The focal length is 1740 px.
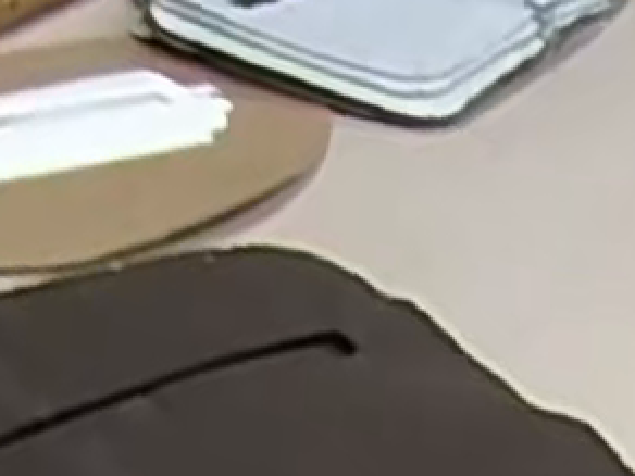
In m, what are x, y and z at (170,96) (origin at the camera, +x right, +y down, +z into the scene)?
(-0.054, -0.052, 0.645)

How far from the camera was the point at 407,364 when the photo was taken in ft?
1.323

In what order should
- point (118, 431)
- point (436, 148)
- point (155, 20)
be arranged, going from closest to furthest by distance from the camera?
point (118, 431) < point (436, 148) < point (155, 20)

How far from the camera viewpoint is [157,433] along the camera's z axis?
342 mm

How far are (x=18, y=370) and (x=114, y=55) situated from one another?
0.351m

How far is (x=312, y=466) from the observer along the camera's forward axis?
0.348m

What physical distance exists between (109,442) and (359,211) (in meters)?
0.264

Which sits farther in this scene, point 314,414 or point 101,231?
point 101,231

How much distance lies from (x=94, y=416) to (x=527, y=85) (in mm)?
385

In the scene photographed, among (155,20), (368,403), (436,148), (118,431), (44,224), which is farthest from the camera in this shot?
(155,20)

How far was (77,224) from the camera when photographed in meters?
0.538

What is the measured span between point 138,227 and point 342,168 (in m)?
0.095

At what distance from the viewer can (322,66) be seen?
2.209 feet

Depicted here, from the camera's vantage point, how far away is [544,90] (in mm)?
694

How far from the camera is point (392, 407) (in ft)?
1.253

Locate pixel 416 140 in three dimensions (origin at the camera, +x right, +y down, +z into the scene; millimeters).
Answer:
(36, -36, 643)

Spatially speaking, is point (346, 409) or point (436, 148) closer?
point (346, 409)

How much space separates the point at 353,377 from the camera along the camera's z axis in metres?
0.384

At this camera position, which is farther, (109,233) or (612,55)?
(612,55)

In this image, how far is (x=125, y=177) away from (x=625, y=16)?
0.328 m

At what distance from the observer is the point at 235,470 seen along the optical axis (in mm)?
338

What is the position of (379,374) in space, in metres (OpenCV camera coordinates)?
(0.014, 0.031, 0.392)

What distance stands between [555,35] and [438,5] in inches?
2.06
